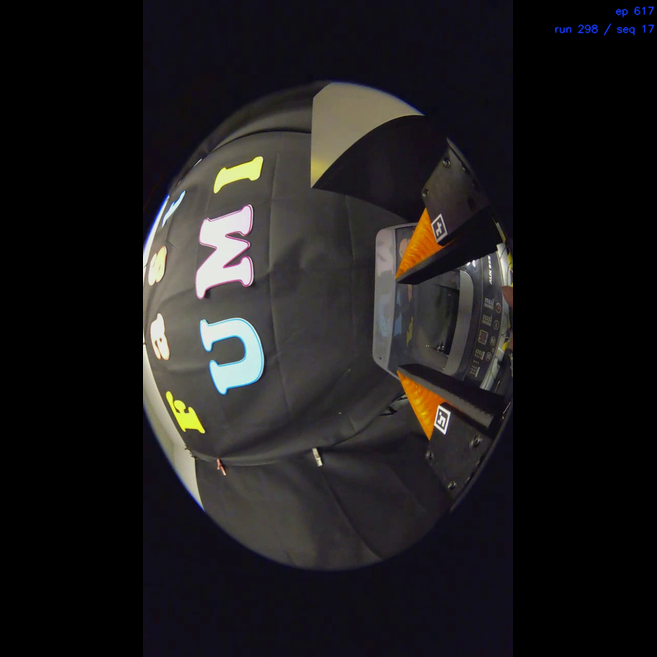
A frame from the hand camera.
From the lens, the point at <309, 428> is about 0.727 m away.
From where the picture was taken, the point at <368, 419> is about 0.848 m away.
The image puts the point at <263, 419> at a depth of 0.606 m.
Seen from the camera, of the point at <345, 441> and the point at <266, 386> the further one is the point at <345, 441>.
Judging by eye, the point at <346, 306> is 0.683 m from the camera.
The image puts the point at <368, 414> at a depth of 0.856 m.
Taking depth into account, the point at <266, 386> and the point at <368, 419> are 0.668 m apart.
